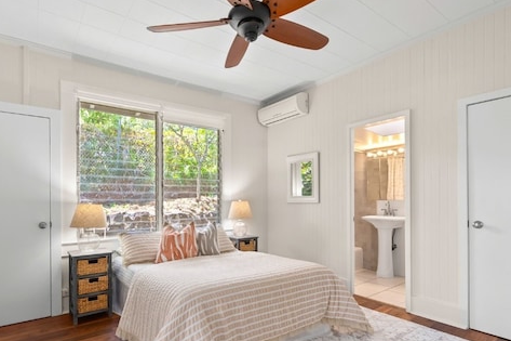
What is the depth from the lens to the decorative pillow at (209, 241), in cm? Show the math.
Opposite edges: (208, 222), (208, 255)
True size across the line of sight ~ 36.8 cm
Size in the image = 255 - 222 = 33 px
Focal length ~ 300 px
Distance from the camera = focal length * true size / size in the image = 300 * 36.8 / 33 = 334.5 cm
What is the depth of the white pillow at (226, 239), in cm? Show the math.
Opposite edges: (217, 224), (232, 251)
True size across the line of sight ~ 36.7 cm
Size in the image = sqrt((232 - 217)**2 + (251 - 224)**2) = 31 px
Distance from the camera = focal length * true size / size in the image = 300 * 36.7 / 31 = 355.2 cm
